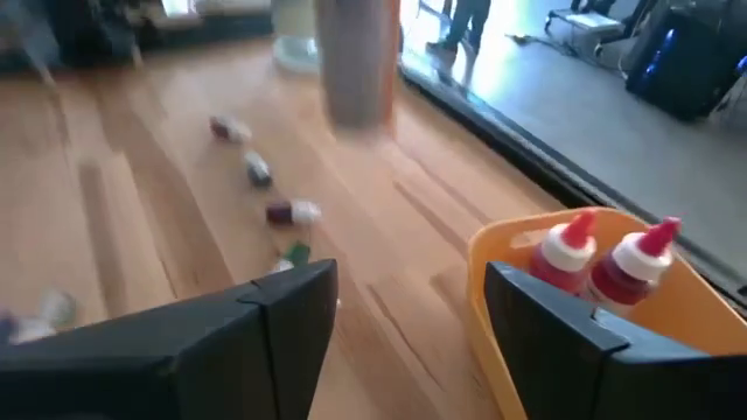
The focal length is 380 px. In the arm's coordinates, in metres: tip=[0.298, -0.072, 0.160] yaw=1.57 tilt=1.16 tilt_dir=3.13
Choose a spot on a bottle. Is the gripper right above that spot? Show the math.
Bottle: at (564, 252)
Spot straight below the gripper: below the image
Offset right in the image ~ 0.103 m
Offset up in the image ~ 0.080 m
Image right, in the arm's axes = (cos(yaw), sin(yaw)) = (cos(1.57), sin(1.57)) = (0.001, 1.000)
Image up, in the arm's axes = (-sin(yaw), cos(yaw)) = (-1.000, 0.001)
Move = offset right * image right + offset up * image up = 0.103 * (0.001, 1.000) + 0.080 * (-1.000, 0.001) = (-0.080, 0.103) m
New position = tip + move = (0.298, -0.072) + (-0.080, 0.103) = (0.218, 0.031) m
Distance to move = sqrt((-0.080)**2 + 0.103**2) = 0.130 m
Lined up (within 0.02 m)? 0.130 >= 0.02, so no
